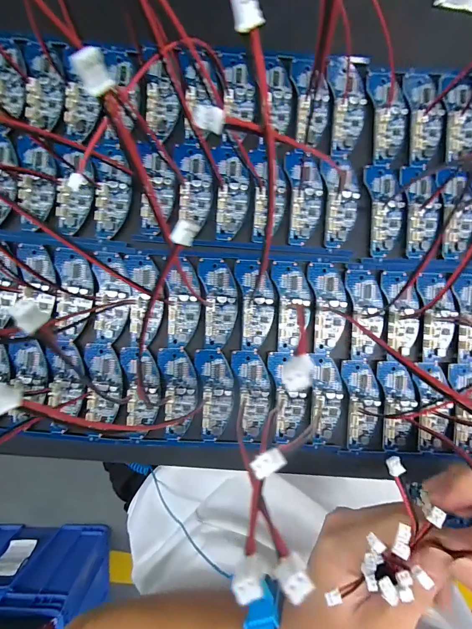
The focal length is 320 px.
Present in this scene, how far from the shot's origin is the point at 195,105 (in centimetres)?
22.6

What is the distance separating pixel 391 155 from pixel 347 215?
0.053m

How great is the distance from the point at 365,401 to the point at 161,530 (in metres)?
0.301

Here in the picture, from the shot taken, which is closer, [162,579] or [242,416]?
[242,416]

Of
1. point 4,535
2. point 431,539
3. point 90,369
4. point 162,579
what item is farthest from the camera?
point 4,535

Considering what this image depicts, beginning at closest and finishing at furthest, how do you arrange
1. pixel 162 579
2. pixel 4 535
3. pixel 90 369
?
pixel 90 369 < pixel 162 579 < pixel 4 535

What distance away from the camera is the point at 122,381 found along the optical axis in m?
0.229

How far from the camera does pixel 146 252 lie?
22.9 centimetres

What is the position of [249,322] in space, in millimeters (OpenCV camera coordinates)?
(9, 5, 229)

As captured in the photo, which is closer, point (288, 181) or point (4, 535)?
point (288, 181)

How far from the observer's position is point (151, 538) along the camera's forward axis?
0.383 m

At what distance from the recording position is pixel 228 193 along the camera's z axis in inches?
8.87

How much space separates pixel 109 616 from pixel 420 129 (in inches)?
17.53

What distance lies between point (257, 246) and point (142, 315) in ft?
0.311

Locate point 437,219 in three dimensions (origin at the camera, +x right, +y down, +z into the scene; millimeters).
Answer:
(145, -68, 233)

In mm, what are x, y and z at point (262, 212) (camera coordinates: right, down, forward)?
(19, -71, 227)

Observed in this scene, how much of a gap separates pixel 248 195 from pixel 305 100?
73mm

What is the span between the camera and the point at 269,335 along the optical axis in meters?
0.232

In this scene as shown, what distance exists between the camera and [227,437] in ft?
0.768

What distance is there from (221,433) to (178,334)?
0.254 feet

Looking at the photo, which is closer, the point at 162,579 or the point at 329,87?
the point at 329,87

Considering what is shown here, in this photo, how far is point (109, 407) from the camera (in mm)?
228

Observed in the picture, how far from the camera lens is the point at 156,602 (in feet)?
0.887
